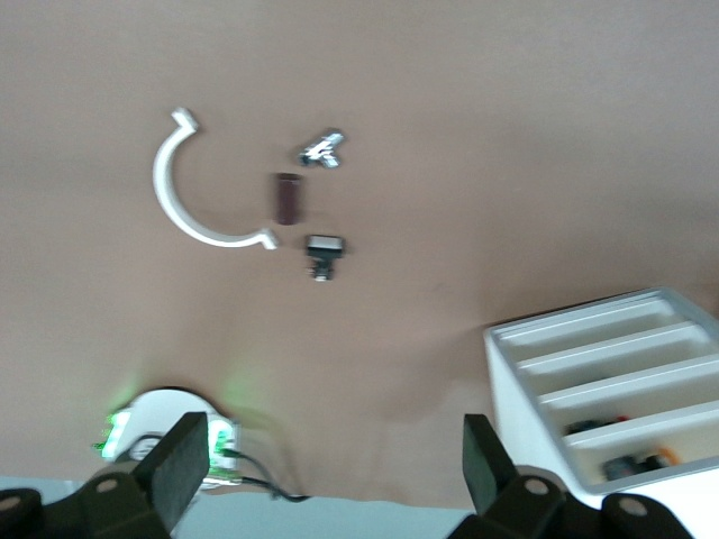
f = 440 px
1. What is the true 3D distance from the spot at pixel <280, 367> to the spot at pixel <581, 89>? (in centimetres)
57.7
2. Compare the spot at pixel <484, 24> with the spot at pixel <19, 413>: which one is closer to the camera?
spot at pixel <484, 24>
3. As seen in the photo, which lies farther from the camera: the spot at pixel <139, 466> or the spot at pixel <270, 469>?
spot at pixel <270, 469>
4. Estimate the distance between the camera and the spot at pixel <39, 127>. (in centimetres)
51.5
